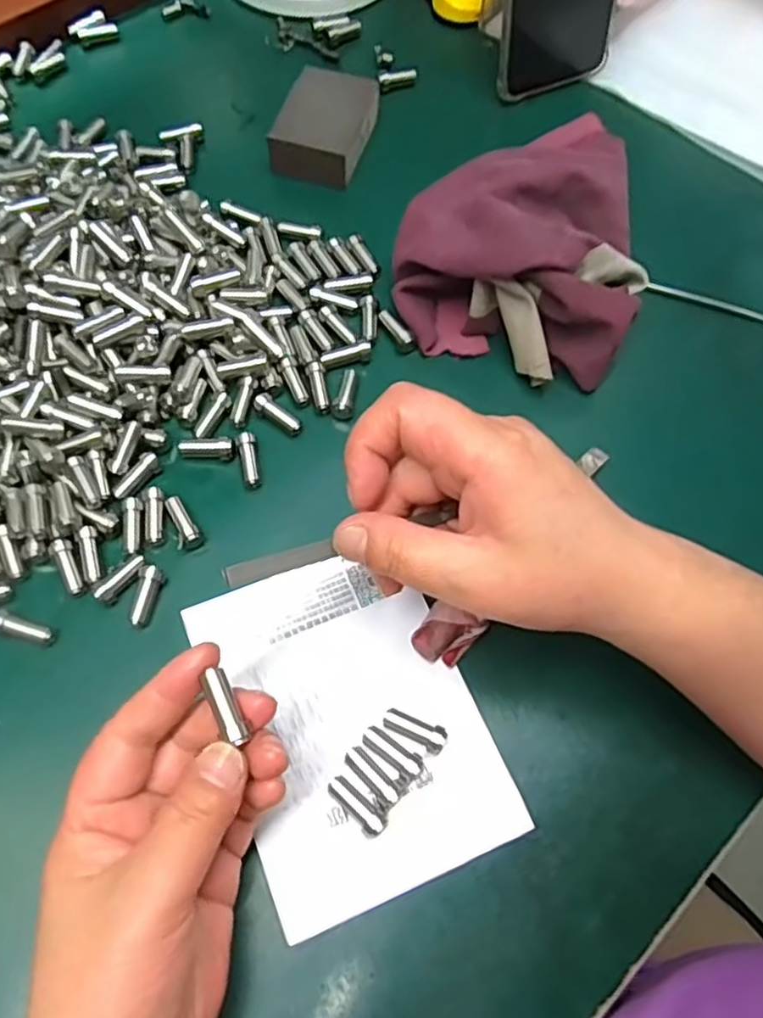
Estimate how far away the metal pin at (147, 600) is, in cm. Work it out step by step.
Edge pixels: (156, 565), (137, 628)
Real span ≈ 3.0 cm
Apparent span = sqrt((156 - 137)^2 + (628 - 565)^2) = 66 px
Focal length ≈ 680 px
Distance from the camera = focal length * real span / apparent span = 680 * 3.0 / 66 = 30.9 cm
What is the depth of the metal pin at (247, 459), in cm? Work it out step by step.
Edge pixels: (244, 431), (251, 489)
Real span ≈ 2.9 cm
Apparent span = sqrt((251 - 244)^2 + (489 - 431)^2) = 58 px
Distance from the camera = focal length * real span / apparent span = 680 * 2.9 / 58 = 34.0 cm
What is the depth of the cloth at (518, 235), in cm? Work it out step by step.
Edge pixels: (587, 113), (585, 392)
Real span ≈ 15.4 cm
Apparent span = sqrt((587 - 585)^2 + (392 - 113)^2) = 279 px
Distance from the camera = focal length * real span / apparent span = 680 * 15.4 / 279 = 37.5 cm
